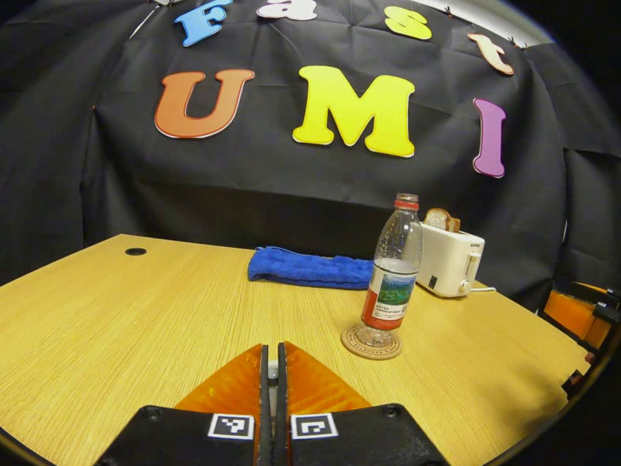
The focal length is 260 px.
Q: From the camera's point of view, is the spot at pixel (318, 427) or the spot at pixel (247, 159) farther away?
A: spot at pixel (247, 159)
Q: distance camera the spot at pixel (281, 322)
Answer in cm.
A: 33.9
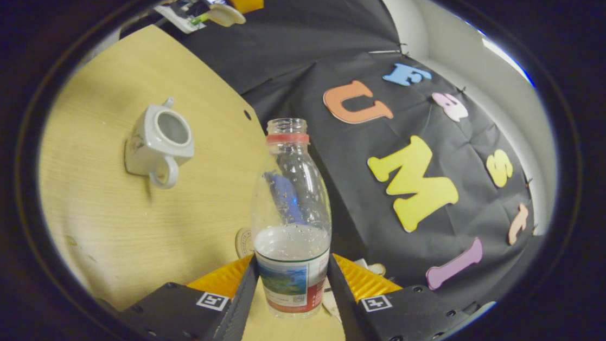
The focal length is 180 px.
Q: From the camera's point of view, is the spot at pixel (189, 239) or the spot at pixel (320, 192) farther away?
A: spot at pixel (189, 239)
Q: distance camera the spot at pixel (242, 288)
Answer in cm.
A: 7.5
